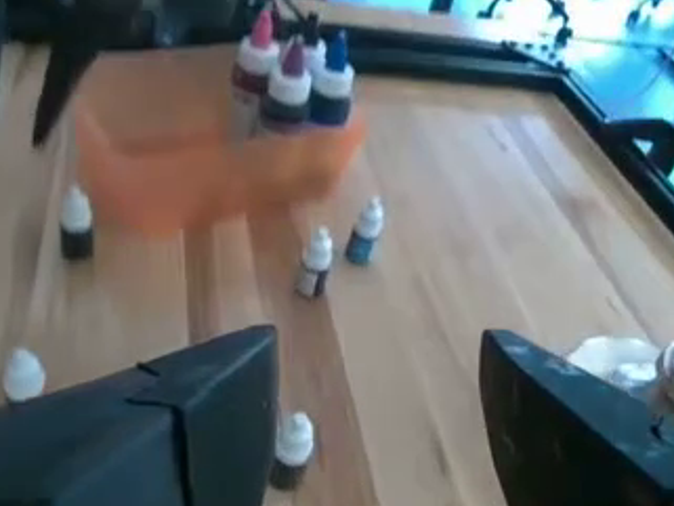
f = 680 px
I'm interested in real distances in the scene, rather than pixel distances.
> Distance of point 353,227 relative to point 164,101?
Approx. 17.0 cm.
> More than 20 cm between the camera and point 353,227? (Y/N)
Y.
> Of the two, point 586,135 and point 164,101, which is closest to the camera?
Point 164,101.
